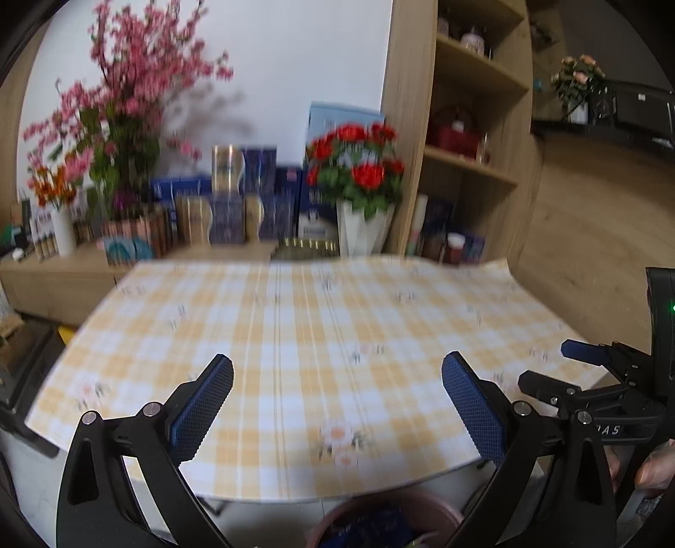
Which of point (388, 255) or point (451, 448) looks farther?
point (388, 255)

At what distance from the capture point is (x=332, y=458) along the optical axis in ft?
0.778

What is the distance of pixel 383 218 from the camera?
0.714 metres

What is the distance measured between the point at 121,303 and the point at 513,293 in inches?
41.67

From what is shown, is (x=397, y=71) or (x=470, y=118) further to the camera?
(x=470, y=118)

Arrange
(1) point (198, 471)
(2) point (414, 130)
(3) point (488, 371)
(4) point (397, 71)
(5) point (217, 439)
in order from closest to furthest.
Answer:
1. (1) point (198, 471)
2. (5) point (217, 439)
3. (3) point (488, 371)
4. (2) point (414, 130)
5. (4) point (397, 71)

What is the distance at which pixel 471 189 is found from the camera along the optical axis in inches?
37.28

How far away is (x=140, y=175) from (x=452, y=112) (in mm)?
1272

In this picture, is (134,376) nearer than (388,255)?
Yes

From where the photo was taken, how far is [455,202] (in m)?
1.051

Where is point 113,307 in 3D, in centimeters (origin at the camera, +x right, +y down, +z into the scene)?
(-45.9, 5.8, 38.9)

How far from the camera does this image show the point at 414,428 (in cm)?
28.0

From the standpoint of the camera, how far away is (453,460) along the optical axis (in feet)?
0.771

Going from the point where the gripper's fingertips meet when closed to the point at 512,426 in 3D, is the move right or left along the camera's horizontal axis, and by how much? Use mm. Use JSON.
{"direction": "right", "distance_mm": 56}

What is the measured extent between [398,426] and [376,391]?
6.3cm

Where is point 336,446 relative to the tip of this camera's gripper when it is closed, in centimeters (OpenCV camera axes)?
(0.2, 15.5, 12.2)

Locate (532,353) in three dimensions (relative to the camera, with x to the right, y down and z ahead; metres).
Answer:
(0.423, 0.158, 0.423)

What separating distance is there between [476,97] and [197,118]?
116.5cm

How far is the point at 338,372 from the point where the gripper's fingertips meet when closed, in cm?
25.1

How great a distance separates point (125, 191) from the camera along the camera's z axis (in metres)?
0.705

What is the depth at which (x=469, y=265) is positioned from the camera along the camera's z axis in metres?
0.925

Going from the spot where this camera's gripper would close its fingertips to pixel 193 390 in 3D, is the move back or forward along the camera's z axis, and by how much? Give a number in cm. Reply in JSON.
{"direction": "back", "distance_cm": 5.4}

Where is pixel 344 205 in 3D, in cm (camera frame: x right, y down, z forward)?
(2.6, -20.7, 70.1)

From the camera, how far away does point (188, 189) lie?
2.611ft

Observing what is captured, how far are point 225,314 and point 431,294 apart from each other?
1.553ft

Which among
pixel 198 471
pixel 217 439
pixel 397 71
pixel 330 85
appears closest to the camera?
pixel 198 471

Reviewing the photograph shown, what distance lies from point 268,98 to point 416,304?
2.892 ft
